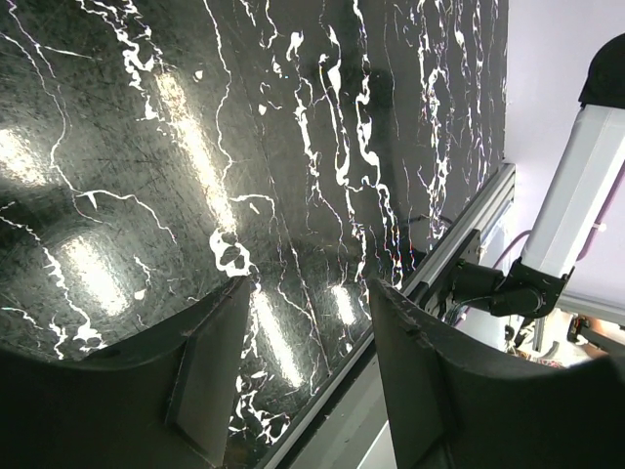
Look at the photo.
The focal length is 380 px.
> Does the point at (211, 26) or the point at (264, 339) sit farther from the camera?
the point at (264, 339)
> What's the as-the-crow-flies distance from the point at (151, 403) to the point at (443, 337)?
62 millimeters
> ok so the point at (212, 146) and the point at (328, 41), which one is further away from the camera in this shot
the point at (328, 41)
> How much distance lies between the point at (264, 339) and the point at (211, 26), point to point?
212 millimeters
